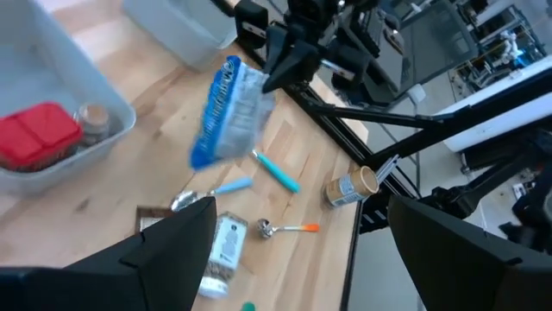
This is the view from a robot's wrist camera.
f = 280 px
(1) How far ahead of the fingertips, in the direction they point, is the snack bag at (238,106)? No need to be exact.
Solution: 9 inches.
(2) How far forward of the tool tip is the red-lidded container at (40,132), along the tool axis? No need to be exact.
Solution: 6 inches.
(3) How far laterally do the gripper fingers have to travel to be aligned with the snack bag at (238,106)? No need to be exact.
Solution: 2 inches to the left.
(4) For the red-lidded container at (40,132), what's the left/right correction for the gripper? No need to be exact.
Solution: 9 inches to the left.
